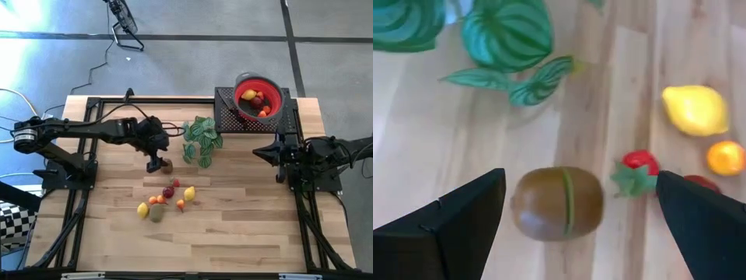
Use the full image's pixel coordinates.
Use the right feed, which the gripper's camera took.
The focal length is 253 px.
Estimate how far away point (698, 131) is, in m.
0.22
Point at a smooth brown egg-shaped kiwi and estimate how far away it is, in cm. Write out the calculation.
Location: (557, 202)
Edge pixels: (510, 204), (603, 204)
Apparent span = 603 - 510 = 93 px
Real span ≈ 6.4 cm
Depth = focal length × real span / apparent span = 253 × 6.4 / 93 = 17.4 cm
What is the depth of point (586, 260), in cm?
19.9
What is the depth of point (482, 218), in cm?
8.1
